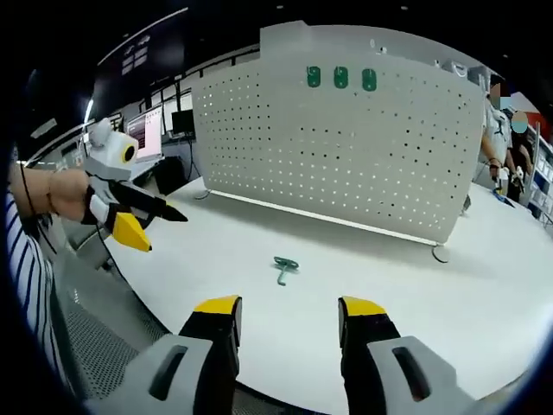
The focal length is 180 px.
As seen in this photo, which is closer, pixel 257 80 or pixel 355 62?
pixel 355 62

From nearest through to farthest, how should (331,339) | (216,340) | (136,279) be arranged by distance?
(216,340), (331,339), (136,279)

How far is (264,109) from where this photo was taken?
0.35 meters

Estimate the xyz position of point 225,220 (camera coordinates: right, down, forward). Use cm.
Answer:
(-15.2, 2.0, 43.5)

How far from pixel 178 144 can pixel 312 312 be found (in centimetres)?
281.5

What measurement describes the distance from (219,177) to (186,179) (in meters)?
2.27

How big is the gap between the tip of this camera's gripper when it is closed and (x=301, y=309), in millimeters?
138

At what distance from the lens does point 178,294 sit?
0.24 meters

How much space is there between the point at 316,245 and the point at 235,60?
14.139 feet

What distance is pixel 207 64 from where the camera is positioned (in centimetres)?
301.7

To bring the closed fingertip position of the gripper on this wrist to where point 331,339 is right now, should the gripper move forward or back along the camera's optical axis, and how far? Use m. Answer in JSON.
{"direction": "forward", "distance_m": 0.064}

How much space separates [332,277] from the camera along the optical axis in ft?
0.94

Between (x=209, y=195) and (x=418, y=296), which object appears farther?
(x=209, y=195)

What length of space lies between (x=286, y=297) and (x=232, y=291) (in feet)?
0.28

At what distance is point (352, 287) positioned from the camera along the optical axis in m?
0.26

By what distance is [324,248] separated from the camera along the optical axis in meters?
0.34

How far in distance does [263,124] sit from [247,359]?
42.7cm

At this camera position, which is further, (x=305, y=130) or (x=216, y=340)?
(x=305, y=130)

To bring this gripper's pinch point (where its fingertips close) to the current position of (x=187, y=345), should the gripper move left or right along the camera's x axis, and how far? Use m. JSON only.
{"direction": "left", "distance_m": 0.049}

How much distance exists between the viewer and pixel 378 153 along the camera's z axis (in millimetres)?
298

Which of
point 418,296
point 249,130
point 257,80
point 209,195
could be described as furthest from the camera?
point 209,195

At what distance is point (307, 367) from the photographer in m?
0.16

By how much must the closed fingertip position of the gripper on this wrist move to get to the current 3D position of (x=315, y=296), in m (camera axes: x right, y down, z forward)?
(0.032, 0.073, 0.126)

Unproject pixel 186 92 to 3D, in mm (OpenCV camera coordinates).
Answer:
(-2824, -3343, 3698)

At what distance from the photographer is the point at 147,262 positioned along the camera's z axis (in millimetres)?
296

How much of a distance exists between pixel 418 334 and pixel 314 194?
1.139 feet

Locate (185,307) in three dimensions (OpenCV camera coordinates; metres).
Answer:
(-0.161, 0.150, 0.226)
